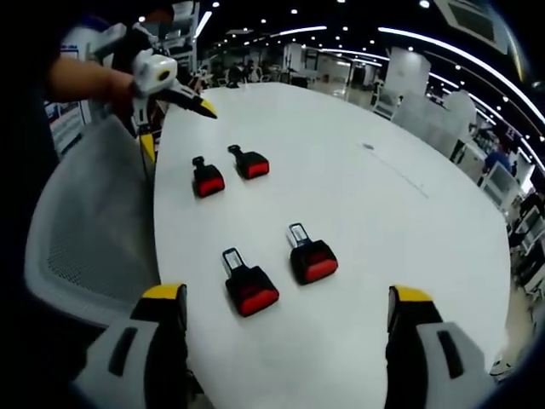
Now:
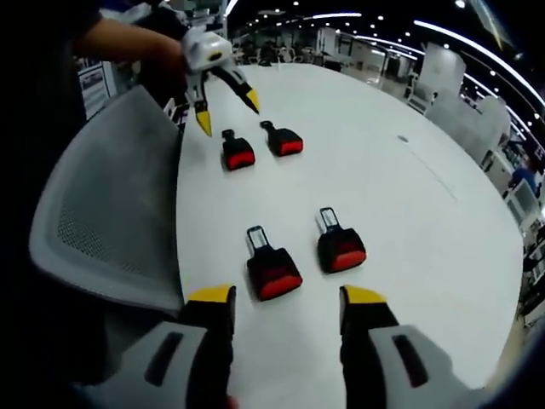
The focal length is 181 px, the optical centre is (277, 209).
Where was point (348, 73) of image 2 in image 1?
[314, 88]
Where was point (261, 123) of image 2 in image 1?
[229, 148]
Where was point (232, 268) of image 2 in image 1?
[212, 290]
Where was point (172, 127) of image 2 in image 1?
[144, 156]
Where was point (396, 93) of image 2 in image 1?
[362, 102]
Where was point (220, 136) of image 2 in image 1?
[191, 164]
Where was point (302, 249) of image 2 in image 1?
[276, 265]
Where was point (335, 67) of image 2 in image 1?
[301, 83]
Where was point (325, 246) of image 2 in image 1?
[298, 260]
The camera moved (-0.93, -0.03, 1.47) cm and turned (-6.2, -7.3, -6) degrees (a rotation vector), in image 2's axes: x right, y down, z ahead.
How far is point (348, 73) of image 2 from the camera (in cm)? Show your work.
In image 1: (314, 88)
Lens distortion: too large to triangulate
Depth ≈ 357.2 cm
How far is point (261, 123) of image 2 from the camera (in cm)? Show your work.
In image 1: (229, 148)
Lens distortion: too large to triangulate
Depth ≈ 40.7 cm
